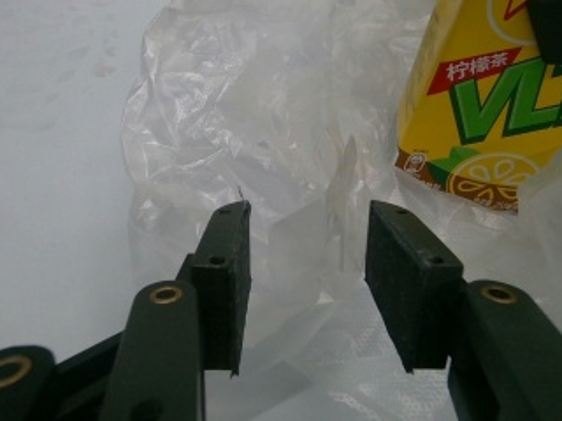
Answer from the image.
Operator: What depth does the camera see the surface at [406, 151] at?
[A] 16.5 cm [B] 4.0 cm [C] 8.1 cm
Robot: A
Operator: For the surface at [97, 135] and the surface at [69, 246], which is farther from the camera?
[A] the surface at [97, 135] [B] the surface at [69, 246]
Robot: A
Operator: Quick check: how far is the surface at [332, 88] from the surface at [69, 246]?
[A] 30.0 cm [B] 119.0 cm [C] 15.0 cm [D] 59.7 cm
Robot: C
